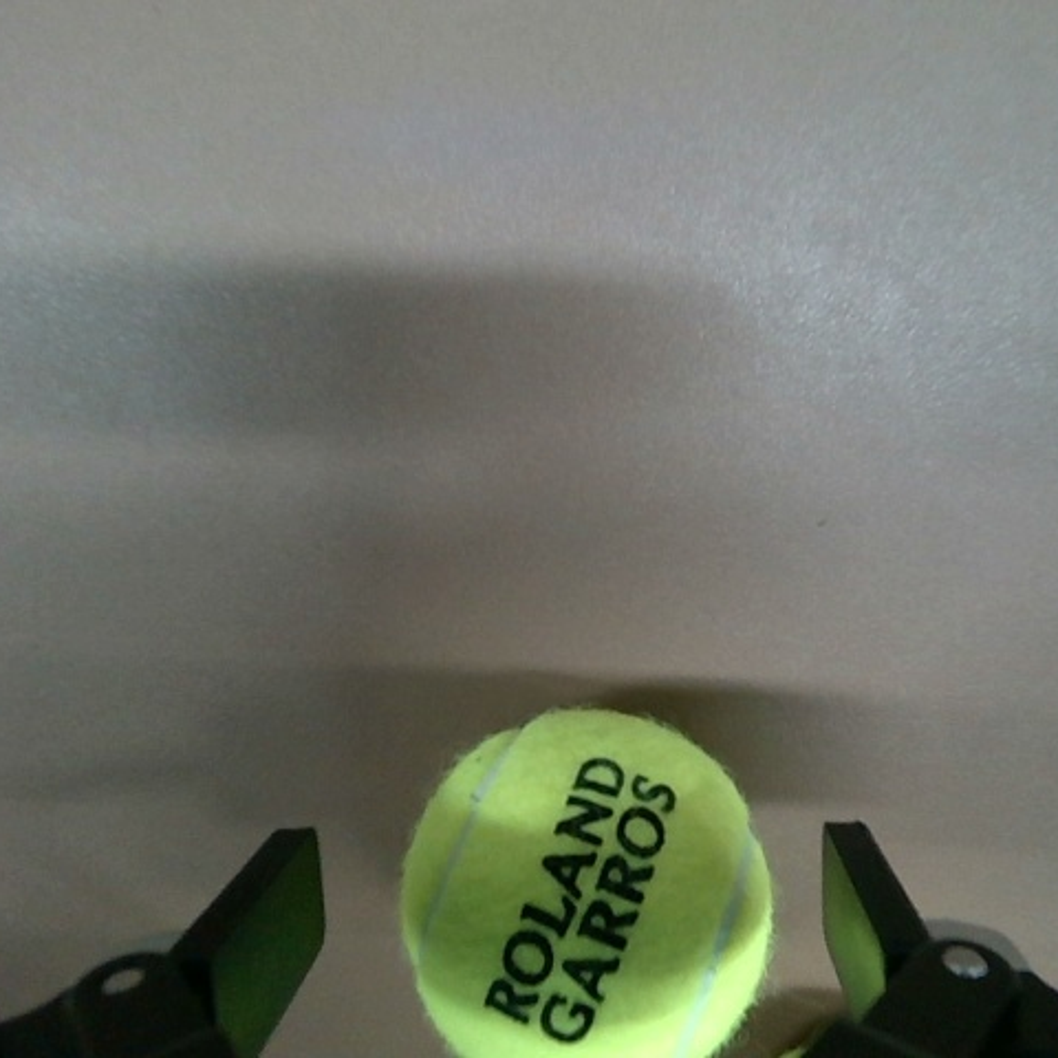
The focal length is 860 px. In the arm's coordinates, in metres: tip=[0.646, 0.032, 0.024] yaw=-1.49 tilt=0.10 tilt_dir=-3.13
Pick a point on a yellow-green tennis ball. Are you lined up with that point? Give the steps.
Yellow-green tennis ball: pixel (587, 909)
Where the gripper would land: (572, 843)
Gap right in the picture: about 0.005 m
Gap up in the picture: about 0.010 m (measured parallel to the ground, though from here the point appears below the landing spot)
Picture right, in the arm's axes = (cos(yaw), sin(yaw)) = (cos(-1.49), sin(-1.49)) = (0.081, -0.997)
Picture up, in the arm's axes = (-sin(yaw), cos(yaw)) = (0.997, 0.081)
Move = gap right * picture right + gap up * picture up = 0.005 * (0.081, -0.997) + 0.010 * (0.997, 0.081) = (0.010, -0.004) m
Goal = tip + move = (0.646, 0.032) + (0.010, -0.004) = (0.656, 0.028) m
Distance to move = sqrt(0.010^2 + (-0.004)^2) = 0.011 m
Lined up (within 0.02 m)? 0.011 < 0.02, so yes
